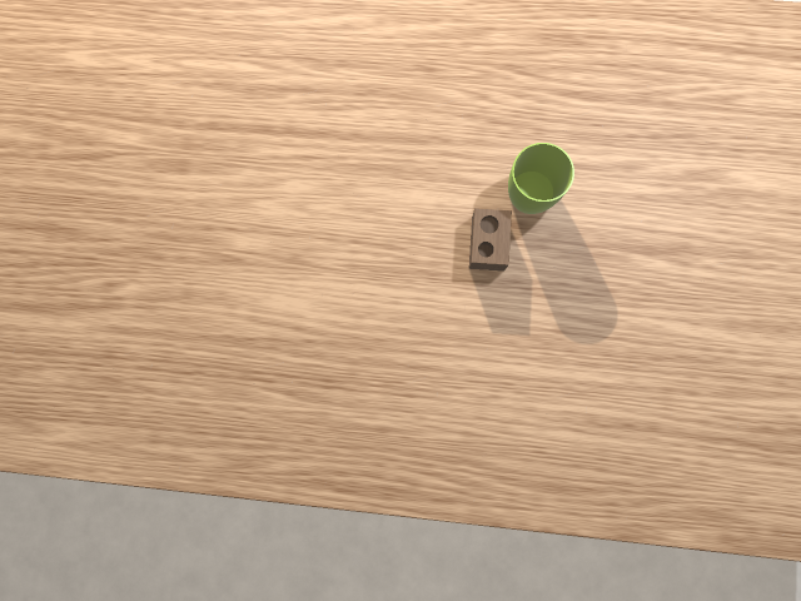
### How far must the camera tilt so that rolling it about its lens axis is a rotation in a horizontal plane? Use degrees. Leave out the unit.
8

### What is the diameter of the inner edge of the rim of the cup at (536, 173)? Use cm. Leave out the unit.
7

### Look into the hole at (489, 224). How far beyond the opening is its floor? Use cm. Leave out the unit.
1

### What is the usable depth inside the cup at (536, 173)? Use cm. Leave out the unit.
8

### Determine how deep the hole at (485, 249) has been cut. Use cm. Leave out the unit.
2

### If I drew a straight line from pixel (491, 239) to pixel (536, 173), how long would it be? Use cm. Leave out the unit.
13

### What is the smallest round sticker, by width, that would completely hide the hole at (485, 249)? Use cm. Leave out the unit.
2

